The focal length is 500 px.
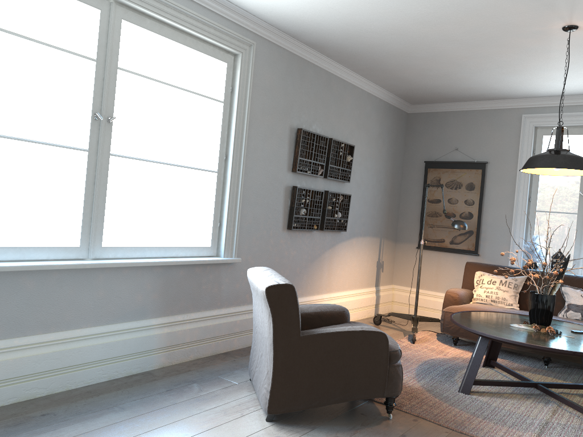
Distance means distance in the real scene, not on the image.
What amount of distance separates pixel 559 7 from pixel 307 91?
221 centimetres

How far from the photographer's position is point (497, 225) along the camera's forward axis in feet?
19.6

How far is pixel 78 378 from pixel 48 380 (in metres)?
0.19

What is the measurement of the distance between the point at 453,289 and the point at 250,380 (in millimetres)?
2610

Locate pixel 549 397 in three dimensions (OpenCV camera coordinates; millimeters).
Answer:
(1881, 1331, 3687)

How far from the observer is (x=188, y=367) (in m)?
3.66

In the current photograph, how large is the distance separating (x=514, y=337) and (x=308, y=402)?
5.02 feet

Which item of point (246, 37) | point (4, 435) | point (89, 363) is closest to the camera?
point (4, 435)

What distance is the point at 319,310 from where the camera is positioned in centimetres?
354

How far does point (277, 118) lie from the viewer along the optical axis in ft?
14.8

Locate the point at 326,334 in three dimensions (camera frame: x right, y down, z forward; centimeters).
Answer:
(20, 68, 287)

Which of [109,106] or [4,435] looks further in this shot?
[109,106]

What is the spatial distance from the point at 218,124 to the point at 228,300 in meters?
1.46

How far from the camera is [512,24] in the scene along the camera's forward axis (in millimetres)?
3766

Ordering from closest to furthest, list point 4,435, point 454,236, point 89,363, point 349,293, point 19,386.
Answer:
point 4,435 < point 19,386 < point 89,363 < point 349,293 < point 454,236

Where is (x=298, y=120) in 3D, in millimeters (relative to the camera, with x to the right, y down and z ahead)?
(67, -893, 4780)

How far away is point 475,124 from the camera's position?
6191 mm

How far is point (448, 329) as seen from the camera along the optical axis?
4943 mm

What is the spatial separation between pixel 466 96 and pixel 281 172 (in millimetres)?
2717

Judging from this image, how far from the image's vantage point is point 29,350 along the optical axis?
2.86 meters

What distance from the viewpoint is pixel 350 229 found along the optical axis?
225 inches

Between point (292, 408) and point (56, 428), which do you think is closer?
point (56, 428)
